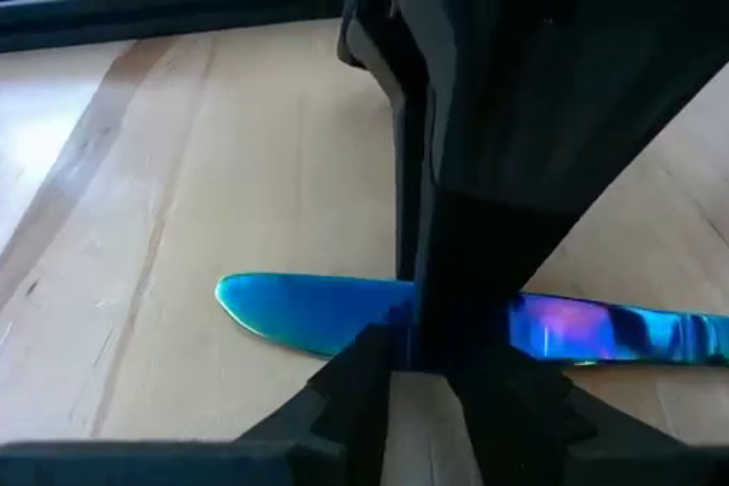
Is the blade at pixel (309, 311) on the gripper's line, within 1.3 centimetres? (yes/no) No.
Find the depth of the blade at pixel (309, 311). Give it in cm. 11.8 centimetres.
